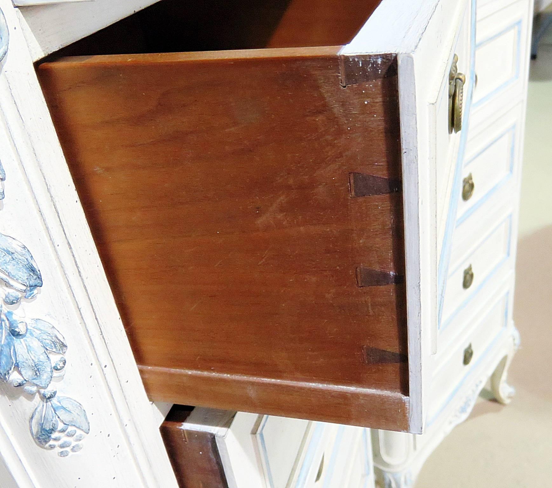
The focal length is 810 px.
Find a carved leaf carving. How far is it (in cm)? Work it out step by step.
Location: (33, 361)
Edges: (22, 338), (46, 387)
Apparent size = √((46 − 22)² + (387 − 338)²) = 55 px
True size ≈ 3.7 cm
Distance = focal length × true size ÷ apparent size = 810 × 3.7 ÷ 55 = 54.5 cm
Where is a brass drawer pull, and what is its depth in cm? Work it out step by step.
Location: (455, 96)
Edges: (455, 132), (456, 54)
Apparent size = √((456 − 455)² + (132 − 54)²) = 78 px
True size ≈ 5.8 cm
Distance = focal length × true size ÷ apparent size = 810 × 5.8 ÷ 78 = 60.2 cm
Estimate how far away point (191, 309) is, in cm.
58.4
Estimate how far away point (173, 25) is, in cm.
80.1
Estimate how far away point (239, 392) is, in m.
0.601
